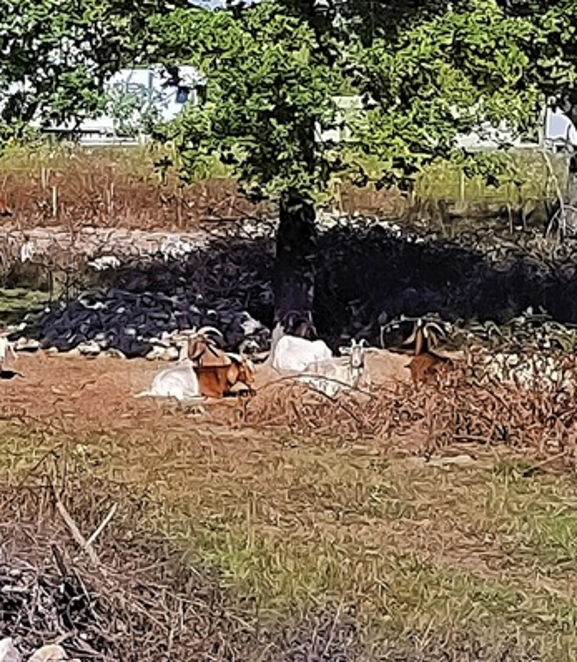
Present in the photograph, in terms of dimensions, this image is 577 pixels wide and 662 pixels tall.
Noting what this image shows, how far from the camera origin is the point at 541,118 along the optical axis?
14.9 m

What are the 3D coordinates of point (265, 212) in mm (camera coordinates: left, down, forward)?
(306, -1565, 24475)

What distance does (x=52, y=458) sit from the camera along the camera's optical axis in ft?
32.6

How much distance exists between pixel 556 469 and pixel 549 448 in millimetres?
376

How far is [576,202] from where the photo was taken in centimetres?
2213

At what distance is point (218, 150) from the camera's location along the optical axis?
42.7 feet

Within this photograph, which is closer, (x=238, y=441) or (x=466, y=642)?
(x=466, y=642)

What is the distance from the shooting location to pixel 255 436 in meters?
12.6

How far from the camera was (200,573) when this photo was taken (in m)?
7.29

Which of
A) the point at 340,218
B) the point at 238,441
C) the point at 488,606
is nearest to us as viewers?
the point at 488,606

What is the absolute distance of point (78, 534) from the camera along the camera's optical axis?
6.45m

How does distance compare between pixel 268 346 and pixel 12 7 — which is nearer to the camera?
pixel 12 7

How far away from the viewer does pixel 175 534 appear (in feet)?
29.3

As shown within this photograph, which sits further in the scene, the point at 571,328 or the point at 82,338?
the point at 82,338

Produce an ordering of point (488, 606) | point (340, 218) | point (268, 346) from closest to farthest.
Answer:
point (488, 606), point (268, 346), point (340, 218)

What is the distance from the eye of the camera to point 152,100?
15.2m

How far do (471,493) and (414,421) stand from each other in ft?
6.18

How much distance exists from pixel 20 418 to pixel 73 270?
11662 millimetres

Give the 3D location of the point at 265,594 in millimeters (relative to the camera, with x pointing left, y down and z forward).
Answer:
(99, 1118, 7884)

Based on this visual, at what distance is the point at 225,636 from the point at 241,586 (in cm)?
173

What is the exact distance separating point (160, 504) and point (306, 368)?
4709mm

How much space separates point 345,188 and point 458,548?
16871mm

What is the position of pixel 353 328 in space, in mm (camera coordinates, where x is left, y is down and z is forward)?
(-588, -23, 16818)
